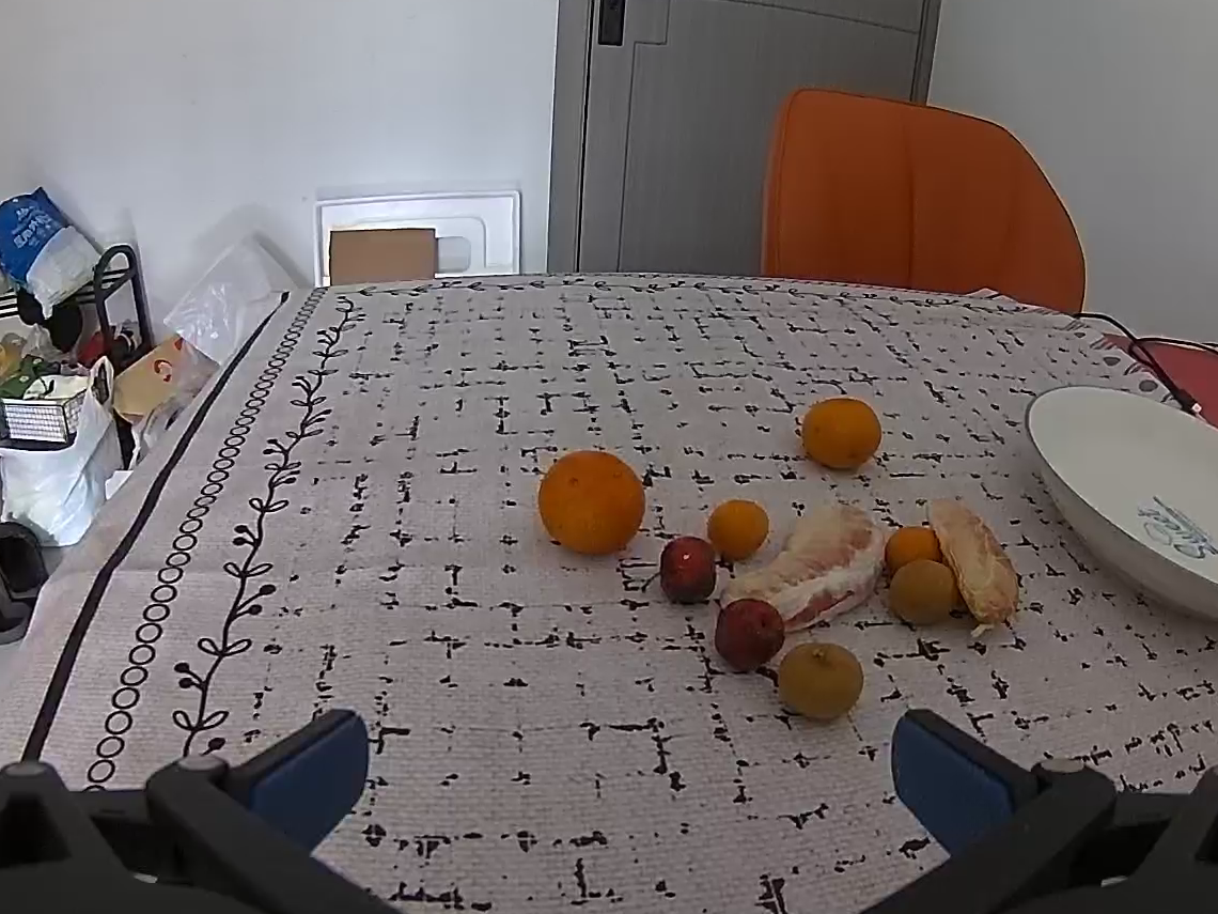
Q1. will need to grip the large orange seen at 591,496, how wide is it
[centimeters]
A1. around 4.1 centimeters

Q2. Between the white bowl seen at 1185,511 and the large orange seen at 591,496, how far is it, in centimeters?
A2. around 34.0 centimeters

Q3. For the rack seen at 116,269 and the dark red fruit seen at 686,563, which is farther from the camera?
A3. the rack

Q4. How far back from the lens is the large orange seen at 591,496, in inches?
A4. around 11.9 inches

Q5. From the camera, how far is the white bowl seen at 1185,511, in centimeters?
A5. around 37.6 centimeters

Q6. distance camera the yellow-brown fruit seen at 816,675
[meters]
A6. around 0.247 meters

